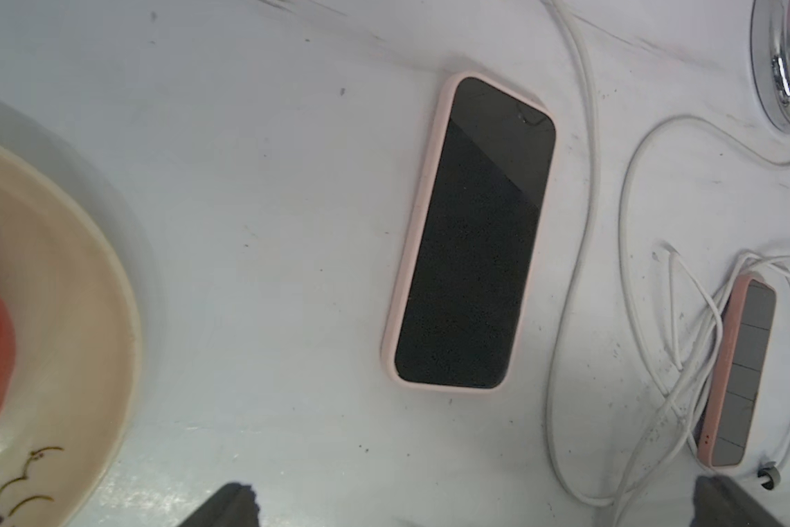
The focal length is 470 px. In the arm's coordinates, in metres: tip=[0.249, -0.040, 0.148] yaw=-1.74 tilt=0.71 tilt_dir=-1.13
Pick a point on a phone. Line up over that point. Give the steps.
Phone: at (456, 311)
Spot straight below the gripper: (279, 333)
Gap right in the picture ≈ 0.087 m
Gap up in the picture ≈ -0.001 m
Picture right, in the arm's axes = (cos(yaw), sin(yaw)) = (cos(-1.74), sin(-1.74)) = (-0.168, -0.986)
Picture up, in the arm's axes = (-sin(yaw), cos(yaw)) = (0.986, -0.168)
Move = gap right * picture right + gap up * picture up = 0.087 * (-0.168, -0.986) + (-0.001) * (0.986, -0.168) = (-0.016, -0.086) m
New position = tip + move = (0.249, -0.040) + (-0.016, -0.086) = (0.233, -0.126) m
Distance to move = sqrt((-0.016)^2 + (-0.086)^2) = 0.087 m
Lined up to begin with (within 0.02 m)? 0.087 >= 0.02, so no
